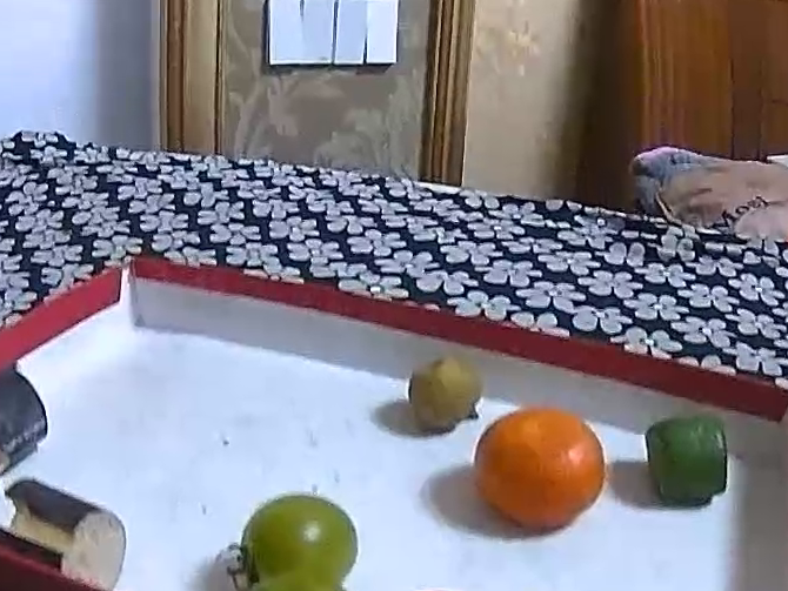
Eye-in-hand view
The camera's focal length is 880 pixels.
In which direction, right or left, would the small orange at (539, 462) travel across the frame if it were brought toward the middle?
left
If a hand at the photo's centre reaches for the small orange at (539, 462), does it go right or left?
right
